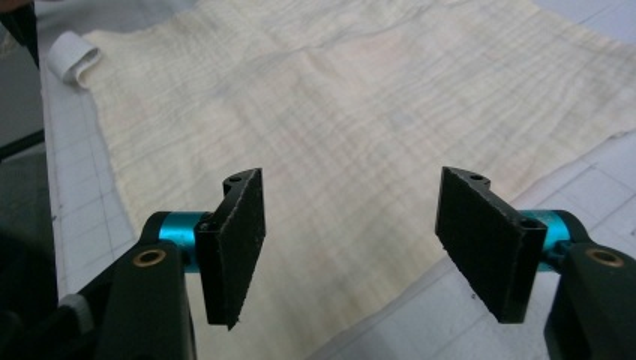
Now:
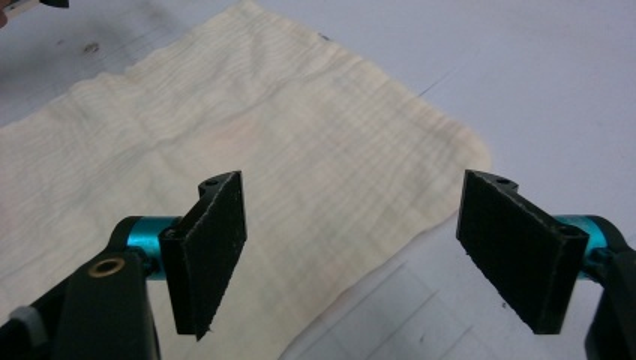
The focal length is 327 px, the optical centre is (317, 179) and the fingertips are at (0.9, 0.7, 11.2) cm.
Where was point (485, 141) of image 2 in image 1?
out of view
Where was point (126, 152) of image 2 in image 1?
[261, 58]
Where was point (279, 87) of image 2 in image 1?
[422, 11]
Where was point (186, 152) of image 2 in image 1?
[336, 54]
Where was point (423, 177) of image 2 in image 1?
[604, 89]
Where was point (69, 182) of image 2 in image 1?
[203, 80]
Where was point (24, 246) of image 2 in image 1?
[164, 130]
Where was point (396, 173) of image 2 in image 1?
[569, 86]
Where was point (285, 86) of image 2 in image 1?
[429, 9]
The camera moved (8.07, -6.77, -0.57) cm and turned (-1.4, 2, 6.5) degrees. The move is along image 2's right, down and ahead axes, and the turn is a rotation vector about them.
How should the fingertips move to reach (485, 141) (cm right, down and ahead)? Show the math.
In image 1: out of view, so can't triangulate
Depth by eye ≈ 18.9 cm
Right of the camera = (x - centre x) × depth / focal length = (485 - 317) × 18.9 / 327 = 9.7 cm
Down from the camera = (y - centre y) × depth / focal length = (141 - 179) × 18.9 / 327 = -2.2 cm
From the fingertips = (right, down, depth) - fingertips = (9.7, -2.2, 18.9) - (0.9, 0.7, 11.2) = (8.8, -2.9, 7.7) cm
Would closing now pinch that exact spot? no
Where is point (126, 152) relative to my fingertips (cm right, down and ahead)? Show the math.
In image 1: (261, 58)
Lens distortion: small
Corrected for the turn = (261, 58) rotated by (1.4, -2, -6.5) degrees = (235, 56)
Disparity in x = 235 - 126 = 109 px
Pixels from centre = 235 - 317 = -82 px
Depth = (focal length × move right - pixels from centre × move ahead) / disparity = (327 × 8.07 - (-82) × (-0.57)) / 109 = (2638.89 - 46.74) / 109 = 2592.15 / 109 = 23.8 cm
Right of the camera = (x - centre x) × depth / focal length = (126 - 317) × 23.8 / 327 = -13.9 cm
Down from the camera = (y - centre y) × depth / focal length = (152 - 179) × 23.8 / 327 = -2.0 cm
From the fingertips = (right, down, depth) - fingertips = (-13.9, -2.0, 23.8) - (0.9, 0.7, 11.2) = (-14.8, -2.7, 12.6) cm
Would closing now pinch that exact spot? no
